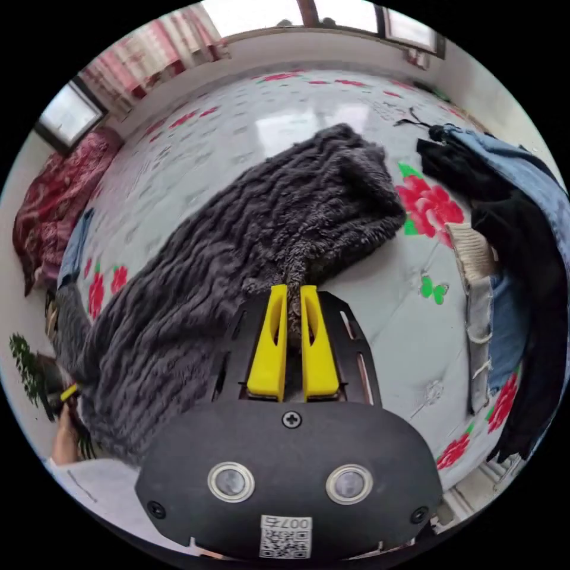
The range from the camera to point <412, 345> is 17 cm.
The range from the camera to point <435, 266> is 19 cm.
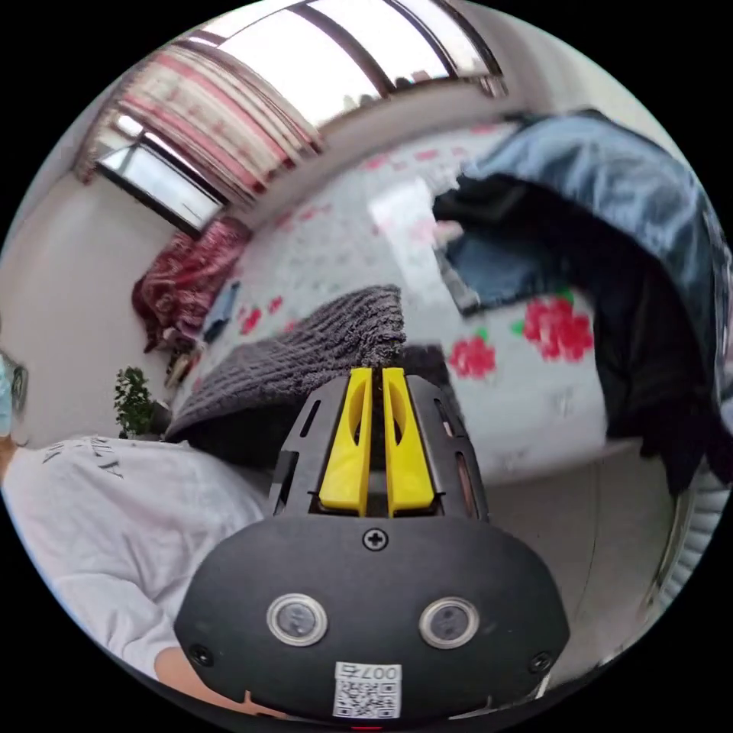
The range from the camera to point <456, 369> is 35 cm.
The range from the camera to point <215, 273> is 131 cm.
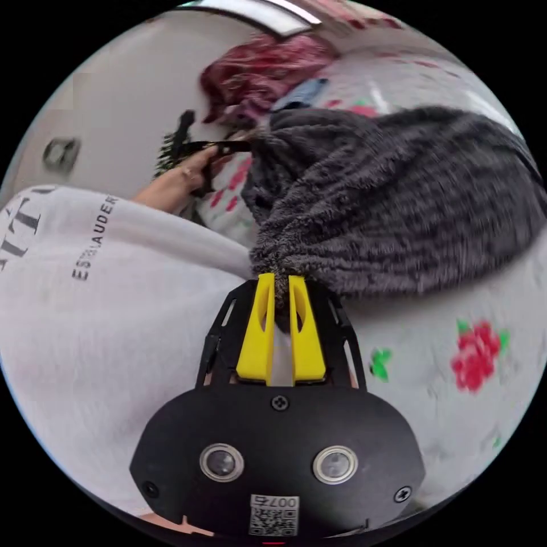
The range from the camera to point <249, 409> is 4 cm.
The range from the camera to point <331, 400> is 4 cm.
